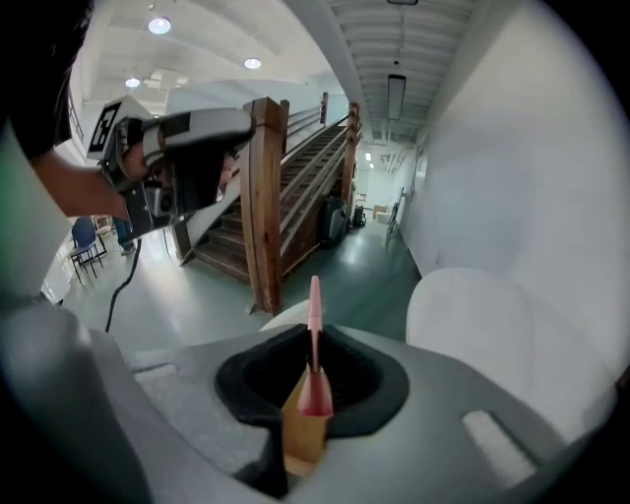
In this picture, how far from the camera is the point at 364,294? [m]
Approximately 1.416m.

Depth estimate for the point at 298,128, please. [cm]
Roughly 307.8cm.

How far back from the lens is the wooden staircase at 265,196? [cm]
About 71.2cm.

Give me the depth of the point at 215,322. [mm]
I'd say 936mm.

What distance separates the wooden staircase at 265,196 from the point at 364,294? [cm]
Around 125.1cm.

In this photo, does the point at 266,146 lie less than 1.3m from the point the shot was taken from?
yes

